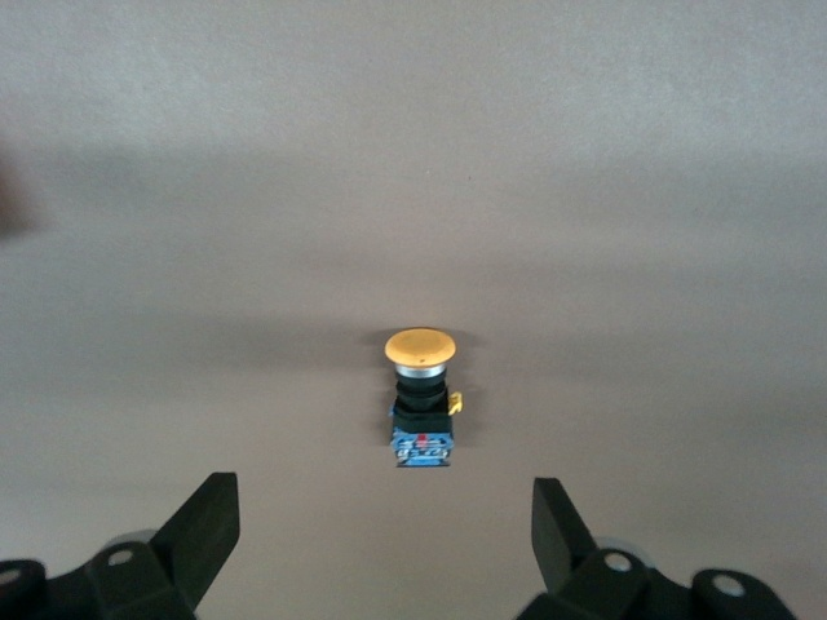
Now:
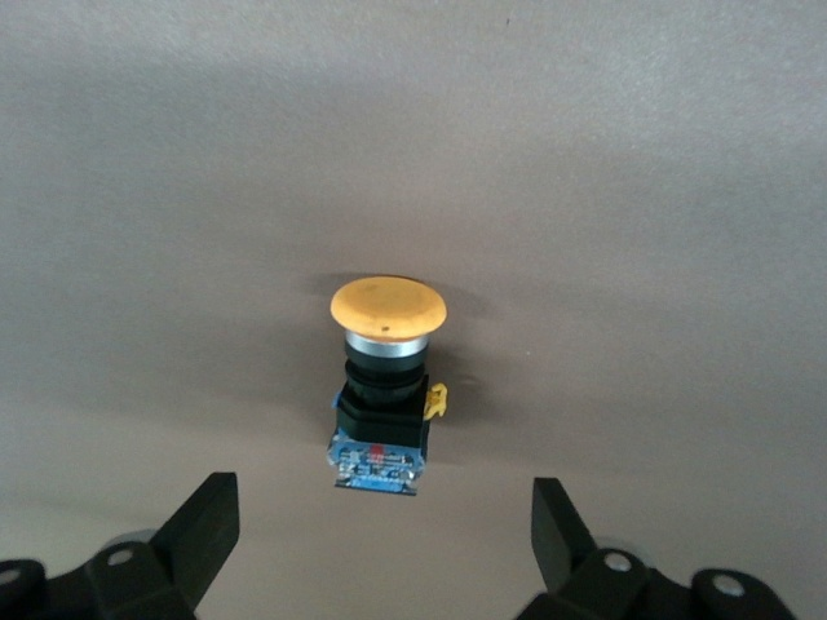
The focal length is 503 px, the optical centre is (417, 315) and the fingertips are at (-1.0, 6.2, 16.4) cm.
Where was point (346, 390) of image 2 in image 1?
[398, 401]
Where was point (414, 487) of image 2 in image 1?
[448, 460]
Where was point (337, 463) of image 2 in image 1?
[397, 450]
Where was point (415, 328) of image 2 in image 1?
[439, 358]
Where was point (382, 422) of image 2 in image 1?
[423, 419]
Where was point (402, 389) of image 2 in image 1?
[434, 397]
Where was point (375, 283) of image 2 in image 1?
[409, 334]
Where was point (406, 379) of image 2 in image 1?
[435, 390]
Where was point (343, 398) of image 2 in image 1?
[396, 407]
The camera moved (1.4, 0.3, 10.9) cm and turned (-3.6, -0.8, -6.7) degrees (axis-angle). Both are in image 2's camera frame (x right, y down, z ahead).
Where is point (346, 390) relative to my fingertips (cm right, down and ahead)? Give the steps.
Match in image 1: (398, 401)
Lens distortion: small
With the camera's turn undone = (398, 401) rotated by (3.6, 0.8, 6.7) degrees = (397, 366)
Shift in x = 397 - 346 = 51 px
Pixels from centre = 397 - 417 = -20 px
Depth = (focal length * move right - pixels from centre * move ahead) / shift = (503 * 1.4 - (-20) * 10.9) / 51 = (704.2 - (-218)) / 51 = 922.2 / 51 = 18.1 cm
Right of the camera = (x - centre x) * depth / focal length = (346 - 417) * 18.1 / 503 = -2.6 cm
Down from the camera = (y - centre y) * depth / focal length = (390 - 315) * 18.1 / 503 = 2.7 cm
Offset = (right, down, depth) - fingertips = (-2.6, 2.7, 18.1) - (-1.0, 6.2, 16.4) = (-1.6, -3.5, 1.7) cm
Would the fingertips close on that exact spot? no
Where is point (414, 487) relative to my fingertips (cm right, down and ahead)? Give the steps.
Match in image 1: (448, 460)
Lens distortion: small
With the camera's turn undone = (448, 460) rotated by (3.6, 0.8, 6.7) degrees = (439, 429)
Shift in y = 429 - 487 = -58 px
Pixels from centre = 429 - 315 = 114 px
Depth = (focal length * move down - pixels from centre * move ahead) / shift = (503 * 0.3 - 114 * 10.9) / (-58) = (150.9 - 1242.6) / (-58) = -1091.7 / (-58) = 18.8 cm
Right of the camera = (x - centre x) * depth / focal length = (414 - 417) * 18.8 / 503 = -0.1 cm
Down from the camera = (y - centre y) * depth / focal length = (487 - 315) * 18.8 / 503 = 6.4 cm
Offset = (right, down, depth) - fingertips = (-0.1, 6.4, 18.8) - (-1.0, 6.2, 16.4) = (0.9, 0.2, 2.4) cm
Would the fingertips close on that exact spot? no
